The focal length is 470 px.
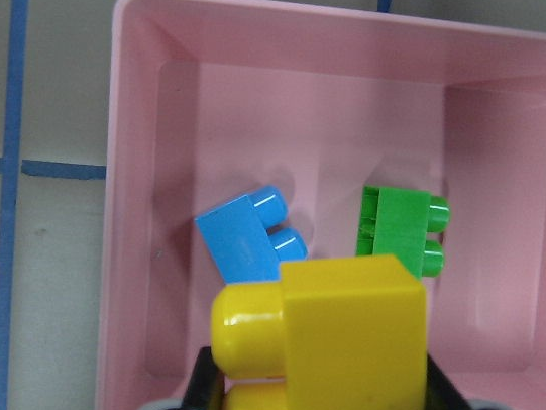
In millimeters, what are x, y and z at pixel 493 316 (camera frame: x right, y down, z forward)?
(172, 87, 364)

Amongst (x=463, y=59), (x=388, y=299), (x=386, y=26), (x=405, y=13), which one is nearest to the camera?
(x=388, y=299)

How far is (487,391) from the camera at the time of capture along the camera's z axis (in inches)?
13.35

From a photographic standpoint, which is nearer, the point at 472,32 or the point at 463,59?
the point at 472,32

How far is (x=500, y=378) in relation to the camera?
35.9 centimetres

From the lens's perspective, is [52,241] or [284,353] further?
[52,241]

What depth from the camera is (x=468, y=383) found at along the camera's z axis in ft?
1.148

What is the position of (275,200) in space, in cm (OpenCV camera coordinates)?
(0.1, -0.3, 30.6)

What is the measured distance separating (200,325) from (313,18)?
8.56 inches

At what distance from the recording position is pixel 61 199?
0.319m

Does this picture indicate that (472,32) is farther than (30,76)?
No

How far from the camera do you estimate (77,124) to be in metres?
0.316

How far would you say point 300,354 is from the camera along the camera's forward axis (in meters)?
0.121

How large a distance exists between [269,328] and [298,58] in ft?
0.721

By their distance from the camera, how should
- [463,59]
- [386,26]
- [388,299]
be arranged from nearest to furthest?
[388,299] < [386,26] < [463,59]

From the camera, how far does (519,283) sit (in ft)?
1.196

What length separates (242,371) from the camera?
129 mm

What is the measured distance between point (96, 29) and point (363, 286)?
0.275 meters

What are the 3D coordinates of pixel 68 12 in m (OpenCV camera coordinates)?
(-0.136, -0.127, 0.310)

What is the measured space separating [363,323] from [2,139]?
287mm

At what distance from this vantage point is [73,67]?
1.028 feet

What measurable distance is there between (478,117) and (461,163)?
0.121 feet

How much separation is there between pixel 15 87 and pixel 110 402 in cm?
20.9
